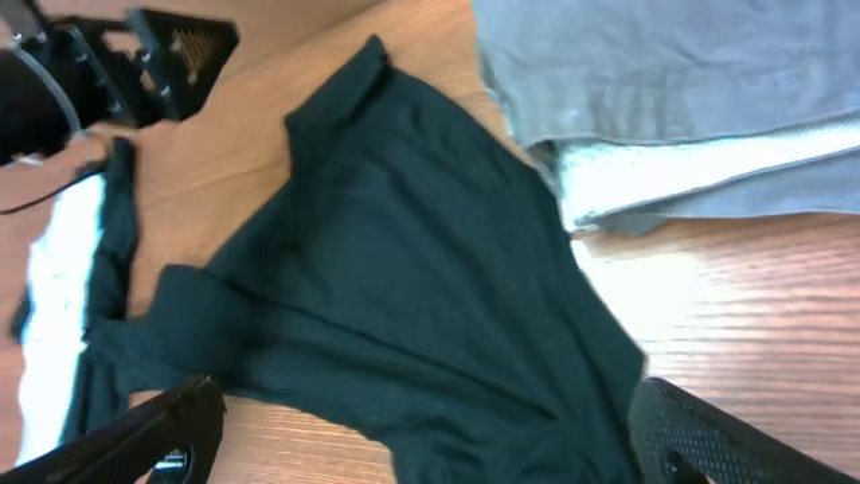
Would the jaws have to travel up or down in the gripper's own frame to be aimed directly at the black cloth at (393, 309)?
down
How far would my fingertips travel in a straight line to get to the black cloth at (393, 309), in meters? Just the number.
0.333
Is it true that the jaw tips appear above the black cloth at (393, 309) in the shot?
no
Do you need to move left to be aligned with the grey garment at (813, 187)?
no
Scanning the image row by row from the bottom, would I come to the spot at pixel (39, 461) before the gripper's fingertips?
yes
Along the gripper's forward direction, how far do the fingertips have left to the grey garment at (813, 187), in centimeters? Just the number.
15.6
